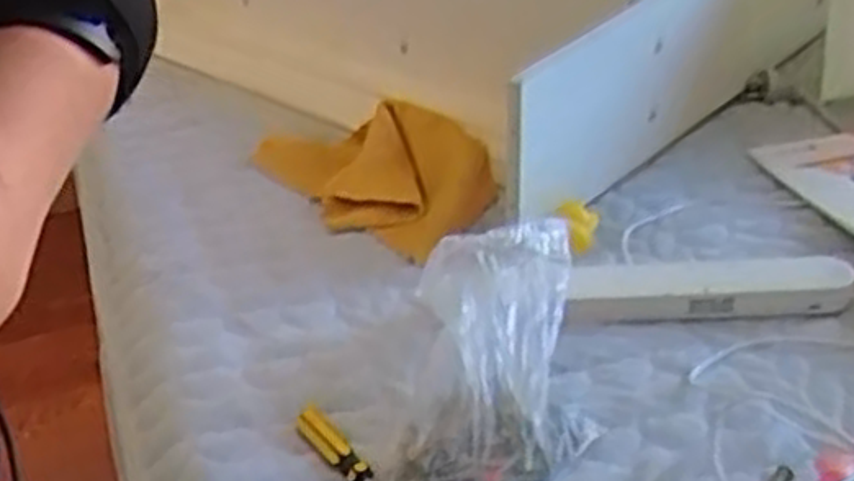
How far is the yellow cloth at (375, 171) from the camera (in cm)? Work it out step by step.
Endpoints: (275, 135), (421, 264)
Actual size ~ 16.7 cm
Apparent size = sqrt((421 - 275)**2 + (264 - 135)**2) = 195 px
Focal length ~ 1120 px
Distance from the camera = focal length * actual size / apparent size = 1120 * 16.7 / 195 = 95.9 cm
